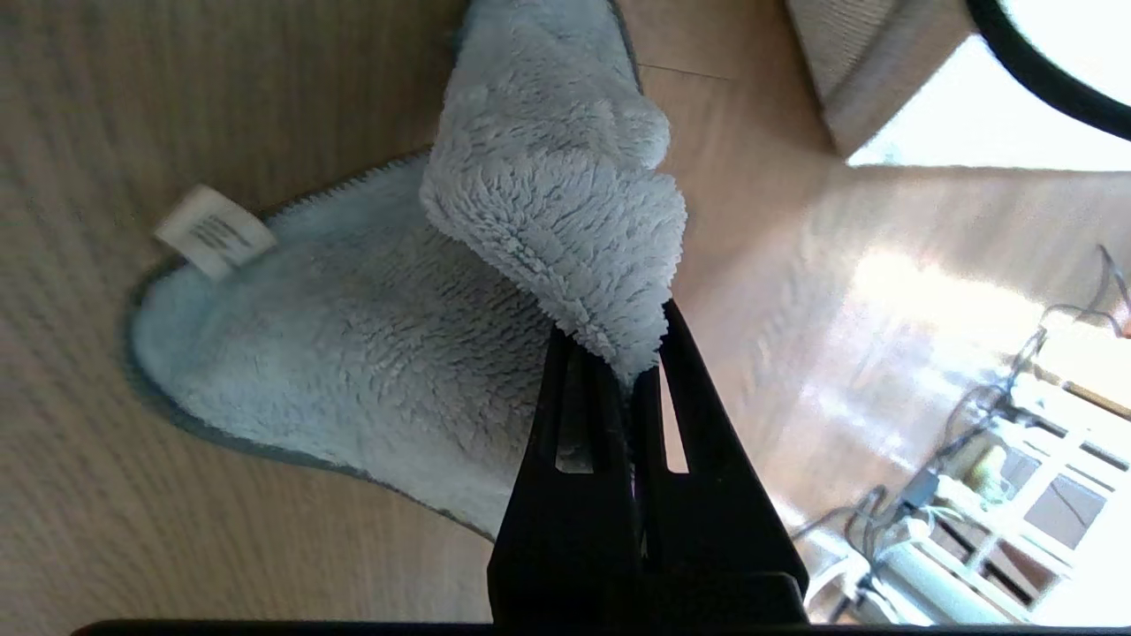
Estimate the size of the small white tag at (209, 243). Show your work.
True size ≈ 2.4 cm
Edge pixels: (194, 265), (238, 205)
Apparent size = √((238 - 194)² + (265 - 205)²) = 74 px
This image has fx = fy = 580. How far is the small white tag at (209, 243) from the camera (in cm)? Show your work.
Distance from the camera = focal length × true size / apparent size = 580 × 2.4 / 74 = 18.8 cm
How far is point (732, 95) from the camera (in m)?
0.301
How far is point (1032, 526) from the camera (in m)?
1.192
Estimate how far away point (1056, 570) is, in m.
1.134
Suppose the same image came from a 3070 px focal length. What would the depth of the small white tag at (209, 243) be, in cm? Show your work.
Distance from the camera = focal length × true size / apparent size = 3070 × 2.4 / 74 = 99.6 cm
